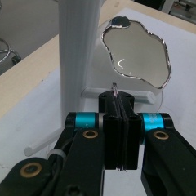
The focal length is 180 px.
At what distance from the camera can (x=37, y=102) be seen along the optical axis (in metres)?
0.279

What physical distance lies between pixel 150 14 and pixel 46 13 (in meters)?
1.418

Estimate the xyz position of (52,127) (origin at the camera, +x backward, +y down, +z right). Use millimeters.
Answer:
(-256, 43, -66)

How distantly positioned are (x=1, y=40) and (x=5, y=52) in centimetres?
8.5

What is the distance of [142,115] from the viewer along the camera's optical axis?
0.089 m

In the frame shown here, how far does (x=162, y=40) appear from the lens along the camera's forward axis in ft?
0.938

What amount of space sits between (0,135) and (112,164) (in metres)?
0.208

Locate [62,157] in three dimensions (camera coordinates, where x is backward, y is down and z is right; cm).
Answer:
(-6.7, 2.2, -1.3)

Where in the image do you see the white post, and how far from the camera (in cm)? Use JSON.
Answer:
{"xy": [77, 57], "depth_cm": 10.1}

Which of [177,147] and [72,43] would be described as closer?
[177,147]

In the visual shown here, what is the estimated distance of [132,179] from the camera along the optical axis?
22.8 centimetres

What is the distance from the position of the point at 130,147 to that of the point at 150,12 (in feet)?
2.036

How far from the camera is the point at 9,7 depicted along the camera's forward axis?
1.661 metres

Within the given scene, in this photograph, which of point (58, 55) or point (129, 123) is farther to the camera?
point (58, 55)

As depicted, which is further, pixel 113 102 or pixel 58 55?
pixel 58 55

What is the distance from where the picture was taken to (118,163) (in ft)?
0.271

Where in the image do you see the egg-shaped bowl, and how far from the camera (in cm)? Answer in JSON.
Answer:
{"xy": [138, 53], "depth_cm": 30.3}

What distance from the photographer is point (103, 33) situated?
0.228 m

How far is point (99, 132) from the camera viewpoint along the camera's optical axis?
2.91 inches
